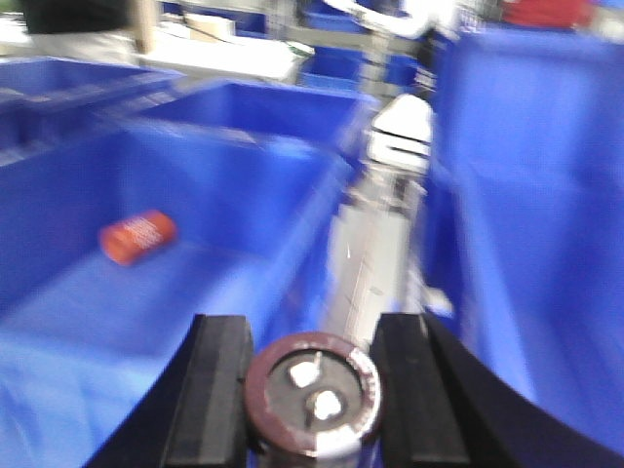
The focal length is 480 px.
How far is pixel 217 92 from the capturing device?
3.049 feet

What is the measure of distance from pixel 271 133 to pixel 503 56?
57.6cm

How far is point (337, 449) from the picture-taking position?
0.252 ft

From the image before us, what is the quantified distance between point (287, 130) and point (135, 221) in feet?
1.481

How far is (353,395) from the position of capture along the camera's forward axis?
3.37 inches

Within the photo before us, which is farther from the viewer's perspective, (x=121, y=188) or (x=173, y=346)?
(x=121, y=188)

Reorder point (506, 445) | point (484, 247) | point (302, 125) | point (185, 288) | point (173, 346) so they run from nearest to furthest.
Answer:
1. point (506, 445)
2. point (484, 247)
3. point (173, 346)
4. point (185, 288)
5. point (302, 125)

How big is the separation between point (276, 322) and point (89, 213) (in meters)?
0.354

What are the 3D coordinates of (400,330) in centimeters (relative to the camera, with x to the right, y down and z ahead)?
(1.8, 2.3, 10.0)

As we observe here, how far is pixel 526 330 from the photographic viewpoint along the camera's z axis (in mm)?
560

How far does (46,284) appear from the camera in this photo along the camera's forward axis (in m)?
0.538

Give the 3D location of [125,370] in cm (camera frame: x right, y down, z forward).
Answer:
(-8.6, 7.0, 22.3)

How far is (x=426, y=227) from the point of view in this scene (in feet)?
2.156

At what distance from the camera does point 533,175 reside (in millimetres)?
546

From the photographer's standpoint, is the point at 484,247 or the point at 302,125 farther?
the point at 302,125

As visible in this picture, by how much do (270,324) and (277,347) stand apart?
223 mm

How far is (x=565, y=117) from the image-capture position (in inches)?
20.31

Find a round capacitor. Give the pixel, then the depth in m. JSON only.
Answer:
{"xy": [313, 396], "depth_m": 0.085}
